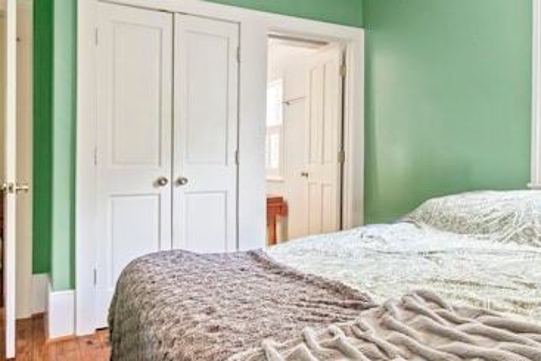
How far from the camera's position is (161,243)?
3.18 metres

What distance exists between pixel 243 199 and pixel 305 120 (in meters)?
1.51

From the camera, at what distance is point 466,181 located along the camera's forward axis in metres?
2.86

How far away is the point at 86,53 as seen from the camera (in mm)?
2956

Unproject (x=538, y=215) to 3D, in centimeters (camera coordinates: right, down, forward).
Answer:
(117, 15, 194)

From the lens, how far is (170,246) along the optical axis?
322cm

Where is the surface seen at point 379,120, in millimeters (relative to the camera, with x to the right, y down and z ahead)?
(883, -485, 3682)

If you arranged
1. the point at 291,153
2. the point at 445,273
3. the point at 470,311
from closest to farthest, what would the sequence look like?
1. the point at 470,311
2. the point at 445,273
3. the point at 291,153

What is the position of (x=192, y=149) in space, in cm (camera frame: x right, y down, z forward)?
(-53, -21, 326)

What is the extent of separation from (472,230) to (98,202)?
222 centimetres

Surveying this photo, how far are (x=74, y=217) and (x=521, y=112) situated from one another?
2.73m

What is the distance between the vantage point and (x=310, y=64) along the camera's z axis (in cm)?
434

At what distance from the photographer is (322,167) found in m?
4.15

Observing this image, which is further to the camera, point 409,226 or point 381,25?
point 381,25

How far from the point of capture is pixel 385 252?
1.84 metres

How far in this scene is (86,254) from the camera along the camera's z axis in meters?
2.97

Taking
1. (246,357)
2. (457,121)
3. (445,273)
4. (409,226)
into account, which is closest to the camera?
(246,357)

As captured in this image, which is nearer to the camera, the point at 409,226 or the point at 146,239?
the point at 409,226

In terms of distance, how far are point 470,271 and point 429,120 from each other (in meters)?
1.87

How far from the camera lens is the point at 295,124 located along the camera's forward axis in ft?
16.6

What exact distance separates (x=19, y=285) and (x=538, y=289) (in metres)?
3.18

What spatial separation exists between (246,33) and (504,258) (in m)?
2.44

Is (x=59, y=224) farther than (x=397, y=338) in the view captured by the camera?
Yes
